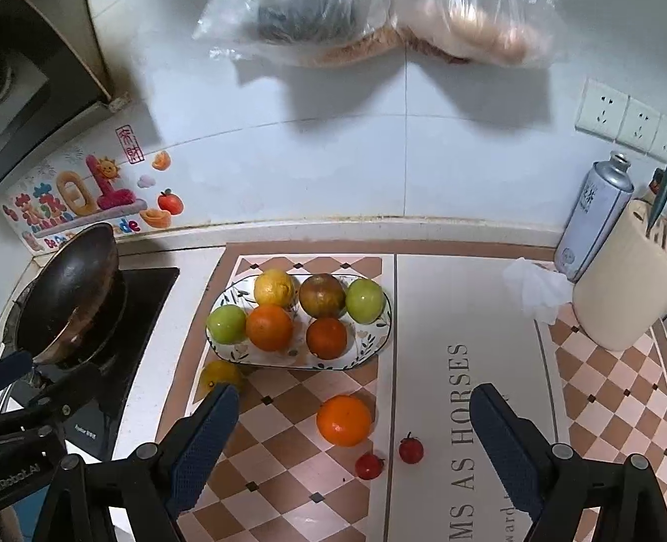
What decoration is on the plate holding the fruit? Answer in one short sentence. The white plate has a leafy design around its rim.
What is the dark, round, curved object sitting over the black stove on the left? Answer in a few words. A frying pan or wok
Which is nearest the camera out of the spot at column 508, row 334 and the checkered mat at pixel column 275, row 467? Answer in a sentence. The checkered mat at pixel column 275, row 467 is in front.
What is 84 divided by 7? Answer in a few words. It is 12
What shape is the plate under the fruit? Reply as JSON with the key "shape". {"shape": "oval"}
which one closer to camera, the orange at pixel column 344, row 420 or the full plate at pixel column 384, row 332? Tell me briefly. Closer: the orange
